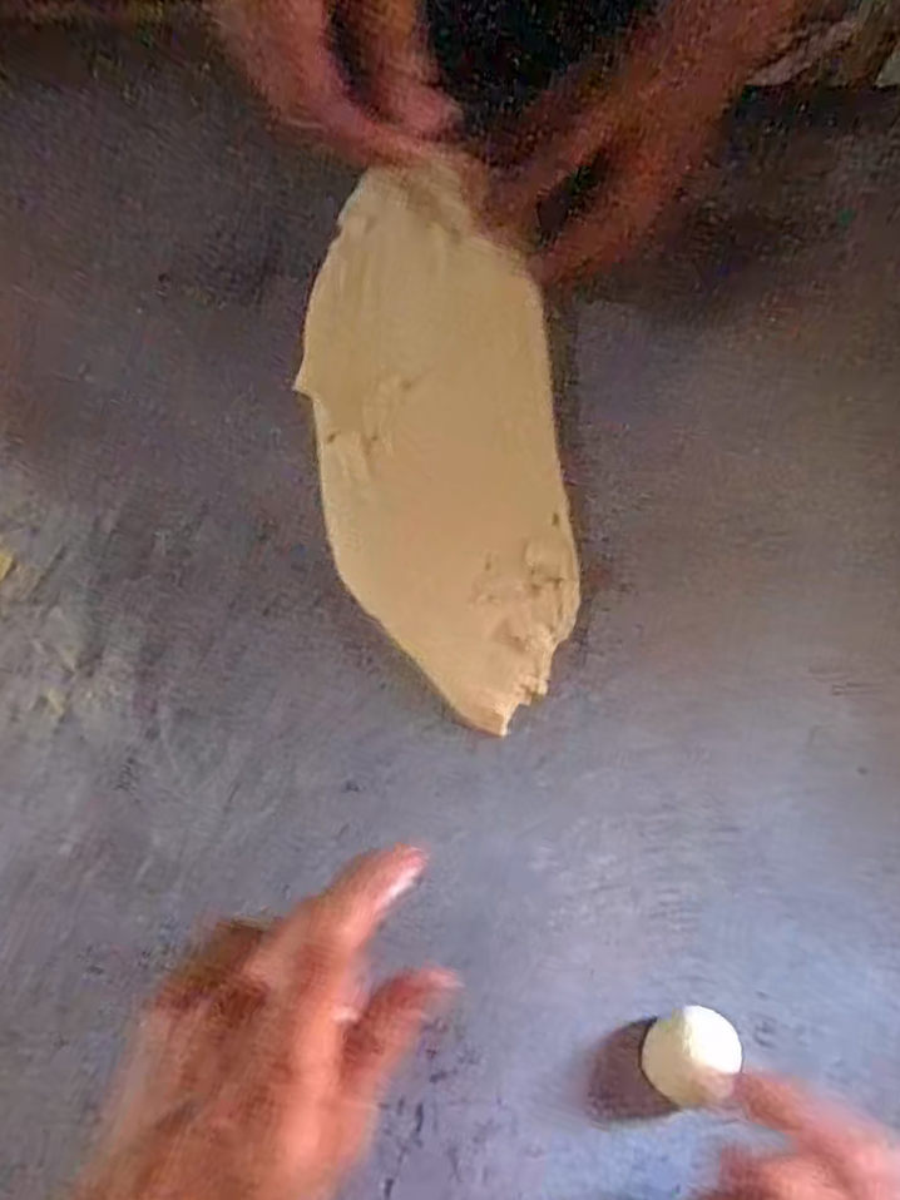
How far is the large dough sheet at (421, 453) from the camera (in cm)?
39.9
